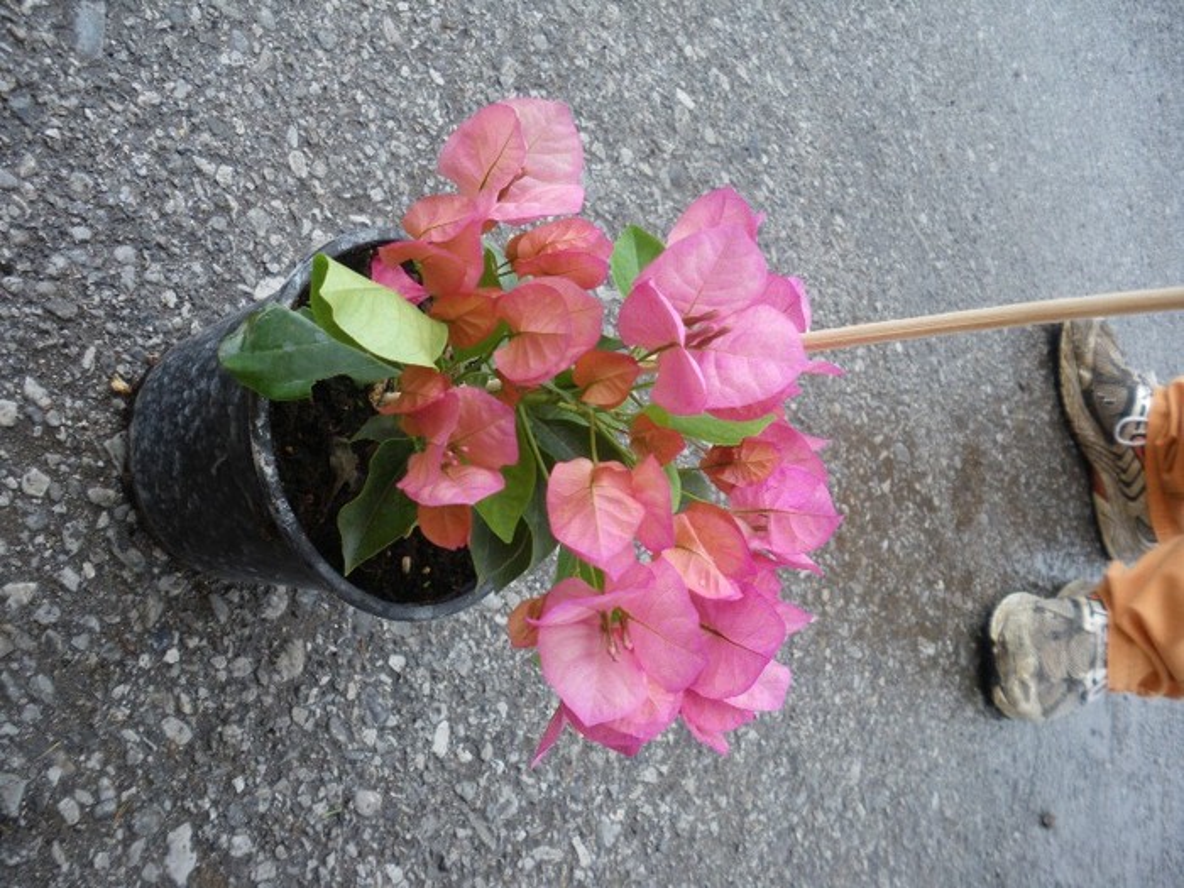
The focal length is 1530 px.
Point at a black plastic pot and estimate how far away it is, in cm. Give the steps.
Location: (237, 465)
Edge pixels: (193, 337), (285, 584)
Apparent size = √((285 - 193)² + (584 - 337)²) = 264 px
Actual size ≈ 12.6 cm
Distance = focal length · actual size / apparent size = 1530 · 12.6 / 264 = 73.0 cm
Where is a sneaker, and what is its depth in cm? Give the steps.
Location: (1108, 433)
Edge pixels: (1088, 322), (1134, 560)
Apparent size = √((1134 - 1088)² + (560 - 322)²) = 242 px
Actual size ≈ 24.8 cm
Distance = focal length · actual size / apparent size = 1530 · 24.8 / 242 = 156.8 cm
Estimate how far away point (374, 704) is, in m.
0.924
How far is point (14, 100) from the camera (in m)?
0.803
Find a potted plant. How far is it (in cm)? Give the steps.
Location: (521, 433)
Edge pixels: (181, 347), (836, 520)
Apparent size = √((836 - 181)² + (520 - 347)²) = 677 px
Actual size ≈ 28.5 cm
Distance = focal length · actual size / apparent size = 1530 · 28.5 / 677 = 64.4 cm
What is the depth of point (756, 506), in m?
0.671
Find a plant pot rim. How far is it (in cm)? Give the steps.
Location: (281, 494)
Edge pixels: (291, 274), (369, 613)
Apparent size = √((369 - 291)² + (613 - 274)²) = 348 px
Actual size ≈ 15.6 cm
Distance = focal length · actual size / apparent size = 1530 · 15.6 / 348 = 68.6 cm
